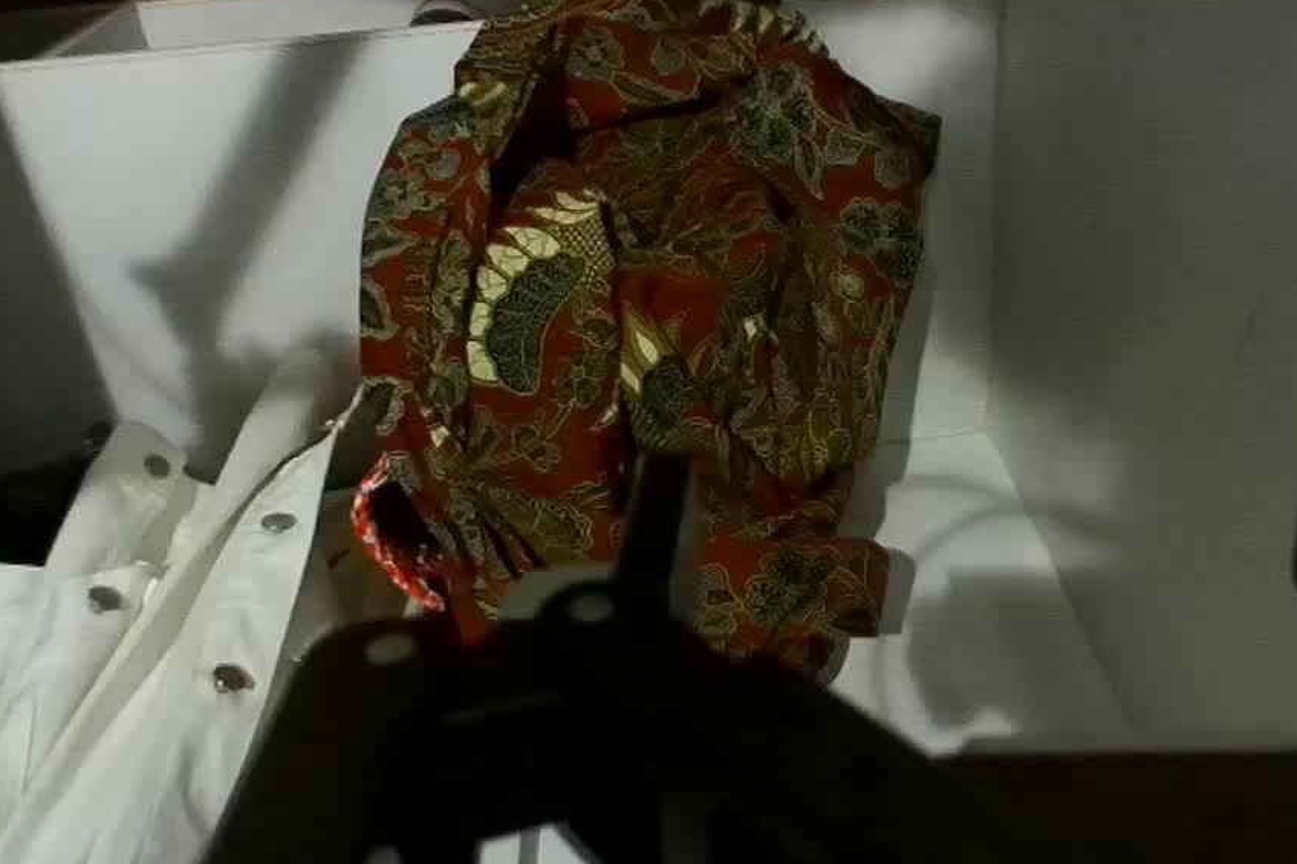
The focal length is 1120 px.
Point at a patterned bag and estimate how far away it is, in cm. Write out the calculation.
Position in the image: (718, 318)
Edge pixels: (363, 260), (898, 322)
Apparent span = √((898 − 363)² + (322 − 260)²) = 539 px
Physical span ≈ 32.9 cm
Distance from the camera = focal length × physical span ÷ apparent span = 1120 × 32.9 ÷ 539 = 68.4 cm
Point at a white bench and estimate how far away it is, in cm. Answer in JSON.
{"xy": [214, 179], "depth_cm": 80.2}
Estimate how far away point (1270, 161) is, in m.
0.488
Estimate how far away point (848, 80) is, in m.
0.759
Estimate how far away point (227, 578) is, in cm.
59.5
